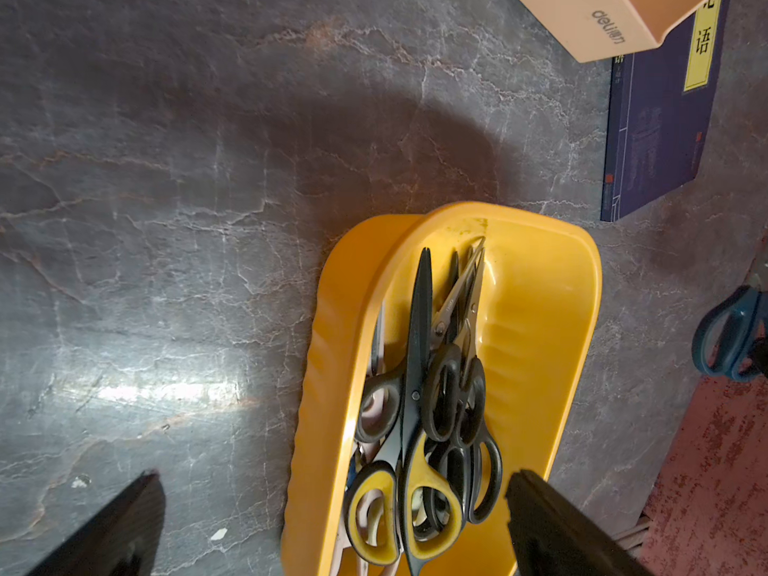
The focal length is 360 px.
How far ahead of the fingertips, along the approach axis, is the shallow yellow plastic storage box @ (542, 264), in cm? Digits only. 13.3
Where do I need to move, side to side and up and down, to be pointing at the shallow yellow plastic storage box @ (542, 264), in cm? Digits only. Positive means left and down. (-12.3, -0.3)
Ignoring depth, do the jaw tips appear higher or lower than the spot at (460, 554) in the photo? higher
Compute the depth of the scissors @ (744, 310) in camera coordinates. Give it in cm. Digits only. 27.7
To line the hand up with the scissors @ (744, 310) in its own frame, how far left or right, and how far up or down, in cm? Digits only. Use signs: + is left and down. (-31.8, 5.2)
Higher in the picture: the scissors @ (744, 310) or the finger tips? the scissors @ (744, 310)
